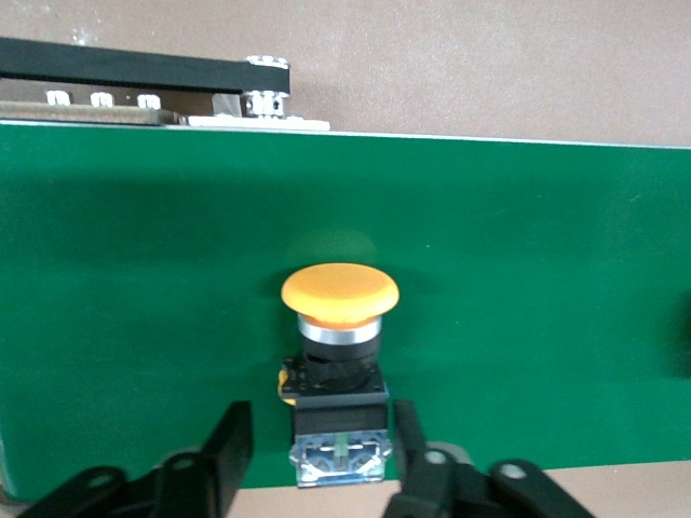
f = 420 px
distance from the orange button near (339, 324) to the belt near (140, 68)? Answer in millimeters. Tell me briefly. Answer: 115 mm or so.
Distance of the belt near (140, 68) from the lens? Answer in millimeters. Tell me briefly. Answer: 148 mm or so.
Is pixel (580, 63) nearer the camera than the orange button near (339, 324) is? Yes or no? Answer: no
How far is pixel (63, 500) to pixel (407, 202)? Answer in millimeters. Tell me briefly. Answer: 130 mm or so.
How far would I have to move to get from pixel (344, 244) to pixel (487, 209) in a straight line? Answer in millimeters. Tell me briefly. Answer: I'd say 55 mm.
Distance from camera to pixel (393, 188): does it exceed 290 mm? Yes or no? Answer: no
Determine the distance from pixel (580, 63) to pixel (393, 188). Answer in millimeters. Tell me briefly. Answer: Somewhere around 146 mm.
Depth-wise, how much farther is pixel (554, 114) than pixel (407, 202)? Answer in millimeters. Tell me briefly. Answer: My estimate is 70 mm.
